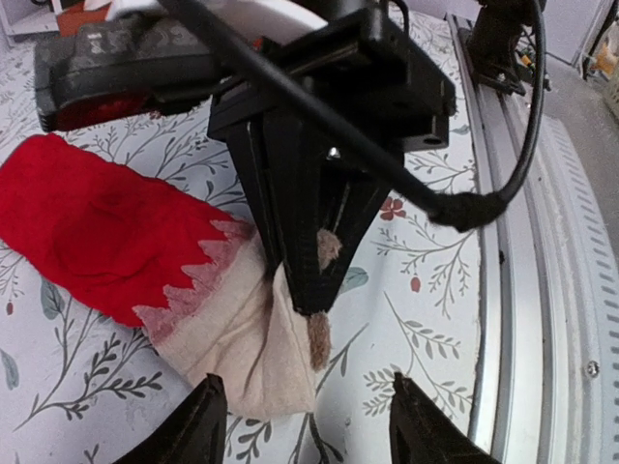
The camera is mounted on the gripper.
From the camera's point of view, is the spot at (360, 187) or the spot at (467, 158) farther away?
spot at (467, 158)

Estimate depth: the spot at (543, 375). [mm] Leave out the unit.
127

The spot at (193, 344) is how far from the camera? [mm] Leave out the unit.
113

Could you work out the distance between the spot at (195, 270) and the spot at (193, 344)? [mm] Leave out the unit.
36

